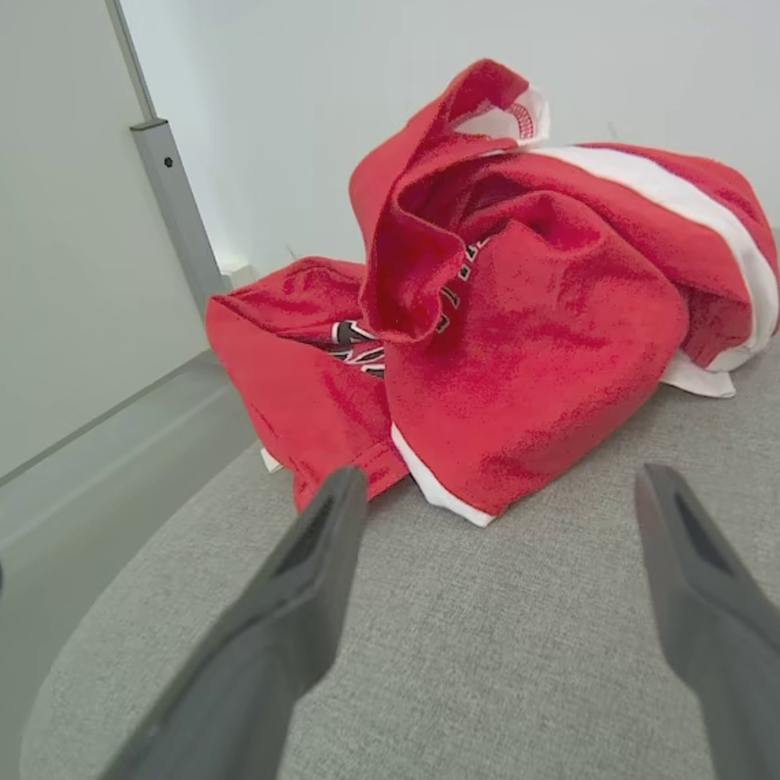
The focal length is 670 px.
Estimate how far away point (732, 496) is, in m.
0.249
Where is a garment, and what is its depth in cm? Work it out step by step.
Position in the image: (565, 284)
Opposite edges: (406, 125), (581, 457)
Apparent size = √((581 − 406)² + (457 − 125)²) = 375 px
True size ≈ 13.6 cm
Depth = focal length × true size ÷ apparent size = 670 × 13.6 ÷ 375 = 24.3 cm
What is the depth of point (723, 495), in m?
0.251
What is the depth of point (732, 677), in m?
0.073
